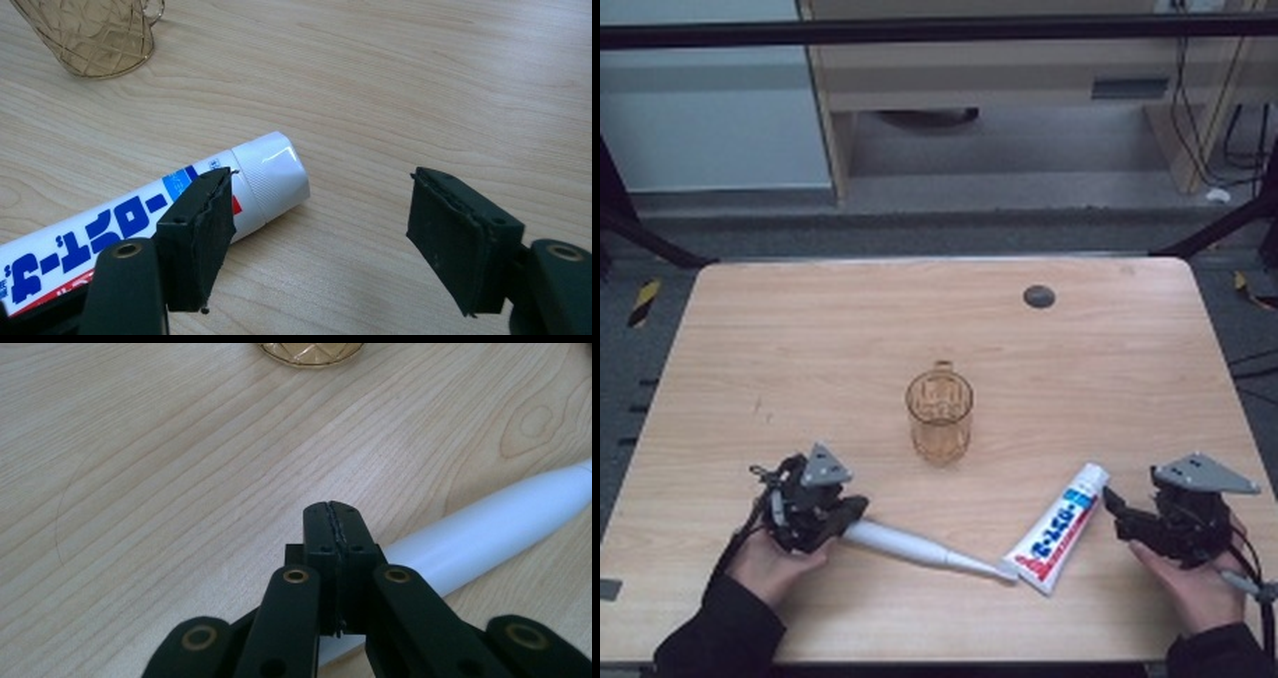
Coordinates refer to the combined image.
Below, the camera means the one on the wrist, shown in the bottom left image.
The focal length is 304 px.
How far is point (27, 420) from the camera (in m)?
0.149
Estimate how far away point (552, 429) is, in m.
0.155
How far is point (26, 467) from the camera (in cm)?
13.9
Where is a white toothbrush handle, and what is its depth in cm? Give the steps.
Pixel: (489, 534)
Opposite edges: (485, 500), (512, 556)
Apparent size = sqrt((512 - 485)^2 + (556 - 500)^2) = 62 px
True size: about 2.5 cm
Depth = focal length * true size / apparent size = 304 * 2.5 / 62 = 12.3 cm
